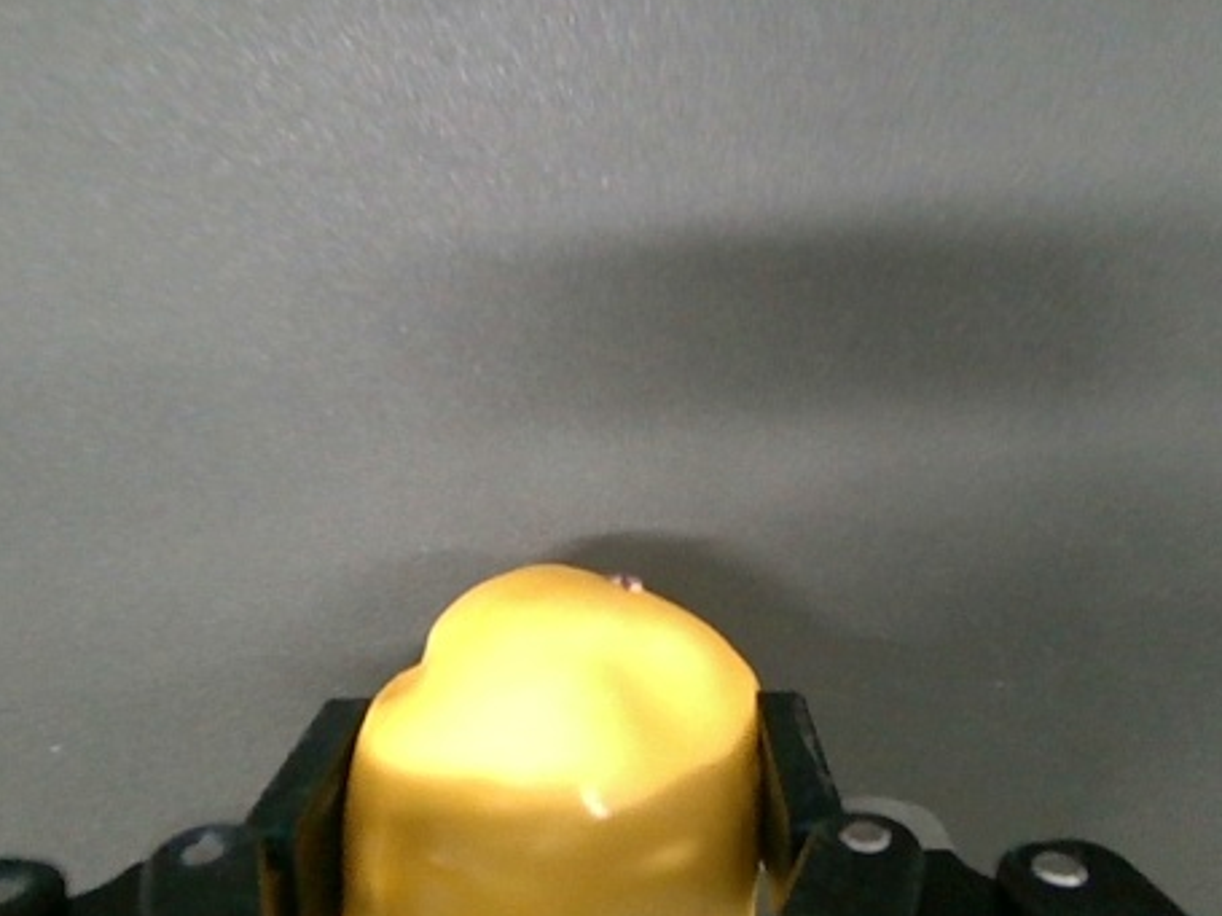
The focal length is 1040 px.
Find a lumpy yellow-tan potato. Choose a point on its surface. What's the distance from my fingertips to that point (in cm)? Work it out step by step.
Where the fingertips would meet: at (566, 792), depth ≈ 16.4 cm
Lumpy yellow-tan potato: at (549, 817), depth ≈ 12.5 cm
Ahead = object depth - fingertip depth = 12.5 - 16.4 = -3.9 cm
Right of the fingertips ≈ 0.0 cm
Down from the fingertips ≈ -1.2 cm
Total distance = √(ahead² + right² + down²) = √((-3.9)² + 0.0² + (-1.2)²) = 4.1 cm
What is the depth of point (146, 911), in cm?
10.2
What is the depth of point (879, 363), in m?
0.165
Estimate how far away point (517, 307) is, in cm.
16.6
